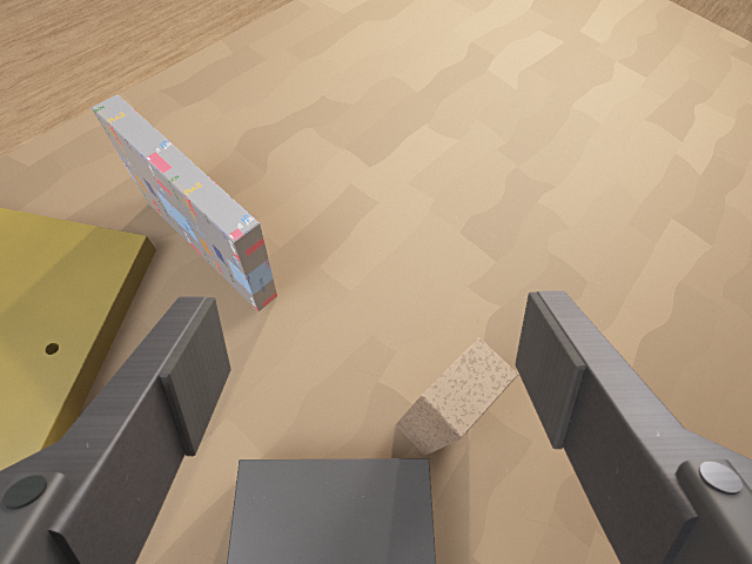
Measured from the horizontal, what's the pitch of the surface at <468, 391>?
0°.

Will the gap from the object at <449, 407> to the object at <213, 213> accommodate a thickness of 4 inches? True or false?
True.

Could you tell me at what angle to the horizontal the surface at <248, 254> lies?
90°.

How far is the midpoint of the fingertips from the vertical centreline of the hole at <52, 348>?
9 inches.

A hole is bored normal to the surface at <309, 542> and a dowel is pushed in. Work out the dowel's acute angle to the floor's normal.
0°.

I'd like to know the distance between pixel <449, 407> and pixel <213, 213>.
7 inches.

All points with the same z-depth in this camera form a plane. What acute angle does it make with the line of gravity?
62°.

